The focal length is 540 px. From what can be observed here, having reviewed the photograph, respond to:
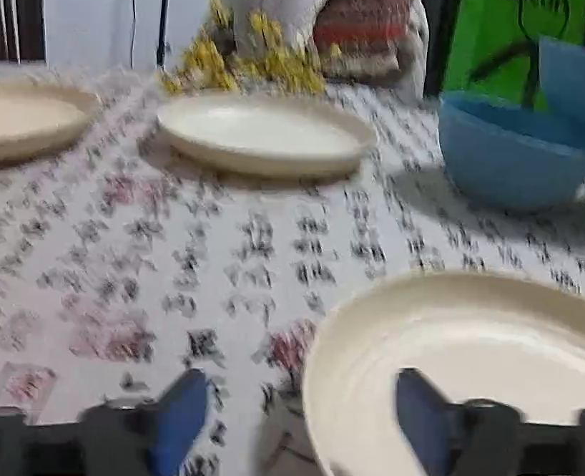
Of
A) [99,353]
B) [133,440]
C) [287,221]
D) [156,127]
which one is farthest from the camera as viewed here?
[156,127]

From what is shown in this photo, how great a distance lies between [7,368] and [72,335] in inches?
1.39

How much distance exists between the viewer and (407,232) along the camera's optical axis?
1.188 ft

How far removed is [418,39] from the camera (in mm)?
1251

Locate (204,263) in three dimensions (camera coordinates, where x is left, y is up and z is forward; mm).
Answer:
(48, -14, 293)

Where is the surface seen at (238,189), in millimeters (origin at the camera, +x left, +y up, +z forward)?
(40, 36, 390)

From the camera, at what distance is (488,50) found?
67.0 centimetres

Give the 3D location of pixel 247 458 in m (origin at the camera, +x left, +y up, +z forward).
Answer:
(0.016, -0.078, 0.179)

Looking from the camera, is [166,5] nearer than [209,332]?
No

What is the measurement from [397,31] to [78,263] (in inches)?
43.00

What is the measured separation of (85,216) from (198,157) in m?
0.112

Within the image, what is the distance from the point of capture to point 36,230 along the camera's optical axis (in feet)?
0.981

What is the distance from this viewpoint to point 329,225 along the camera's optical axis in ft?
1.167

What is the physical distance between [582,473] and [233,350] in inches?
7.01

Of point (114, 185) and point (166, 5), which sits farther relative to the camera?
point (166, 5)

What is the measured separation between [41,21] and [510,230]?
118.7 cm

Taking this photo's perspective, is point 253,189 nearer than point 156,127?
Yes

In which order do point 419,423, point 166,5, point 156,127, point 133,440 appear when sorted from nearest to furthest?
point 133,440
point 419,423
point 156,127
point 166,5

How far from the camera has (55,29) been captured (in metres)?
1.359

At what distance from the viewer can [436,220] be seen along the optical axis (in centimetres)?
38.6

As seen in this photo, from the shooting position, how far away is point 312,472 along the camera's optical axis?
0.176m

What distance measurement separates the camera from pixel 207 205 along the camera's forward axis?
1.180ft

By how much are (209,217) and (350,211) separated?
0.334 ft
